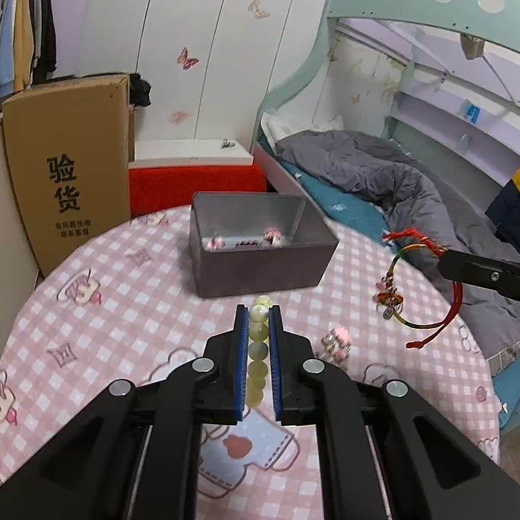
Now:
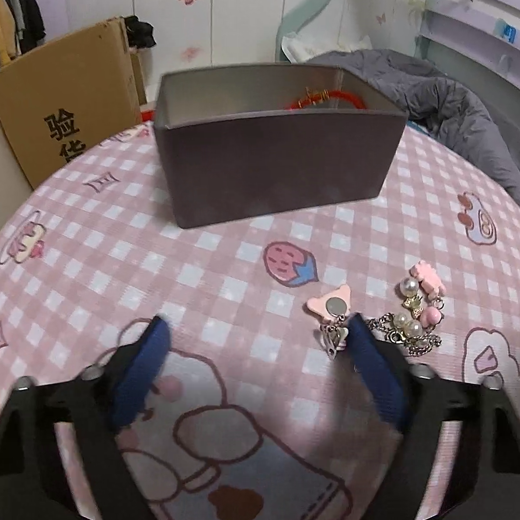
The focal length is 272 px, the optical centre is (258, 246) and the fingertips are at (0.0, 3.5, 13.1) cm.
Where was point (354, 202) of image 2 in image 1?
[302, 289]
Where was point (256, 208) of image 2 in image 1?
[245, 290]
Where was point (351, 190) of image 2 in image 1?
[301, 282]
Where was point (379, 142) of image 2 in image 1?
[319, 258]
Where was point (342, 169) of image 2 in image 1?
[296, 272]
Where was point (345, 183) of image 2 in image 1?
[297, 279]
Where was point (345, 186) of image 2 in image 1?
[297, 280]
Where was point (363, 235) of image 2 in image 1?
[305, 310]
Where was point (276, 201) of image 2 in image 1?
[257, 287]
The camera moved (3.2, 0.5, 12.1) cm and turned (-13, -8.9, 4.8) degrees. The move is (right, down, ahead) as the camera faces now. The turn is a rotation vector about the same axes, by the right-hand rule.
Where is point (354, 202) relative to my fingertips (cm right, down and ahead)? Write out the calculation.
Match in image 1: (302, 289)
Lens distortion: too large to triangulate
Depth ~ 17.6 cm
Right of the camera ~ 6.5 cm
Down from the camera ~ -3.0 cm
From the fingertips = (right, down, depth) - fingertips = (6.5, -3.0, 17.6) - (0.0, 3.5, 13.1) = (6.5, -6.5, 4.5) cm
Between the fingers? no
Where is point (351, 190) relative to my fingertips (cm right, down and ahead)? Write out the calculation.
Match in image 1: (301, 282)
Lens distortion: too large to triangulate
Depth ~ 16.9 cm
Right of the camera ~ 6.2 cm
Down from the camera ~ -3.7 cm
From the fingertips = (right, down, depth) - fingertips = (6.2, -3.7, 16.9) - (0.0, 3.5, 13.1) = (6.2, -7.2, 3.8) cm
Between the fingers? no
